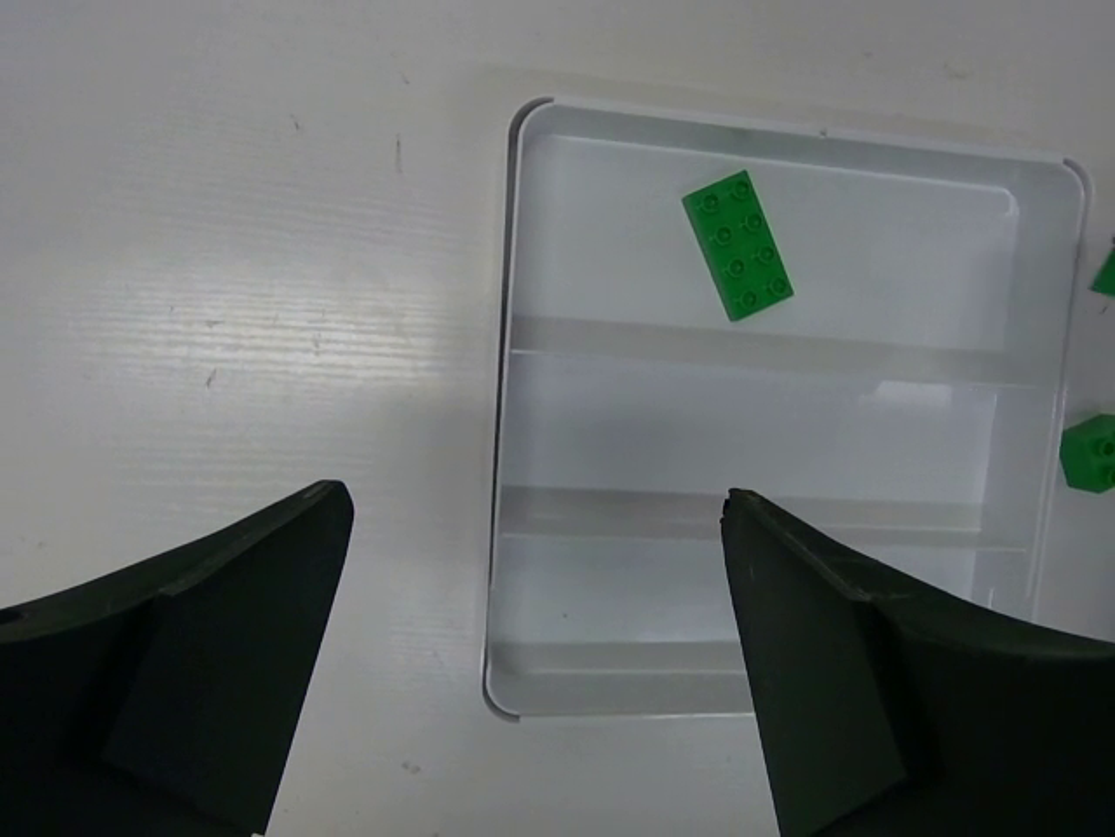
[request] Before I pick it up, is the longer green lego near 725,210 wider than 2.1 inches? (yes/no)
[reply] no
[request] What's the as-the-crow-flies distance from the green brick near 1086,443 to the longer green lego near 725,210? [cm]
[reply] about 23.1 centimetres
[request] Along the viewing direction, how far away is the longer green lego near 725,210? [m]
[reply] about 0.319 metres
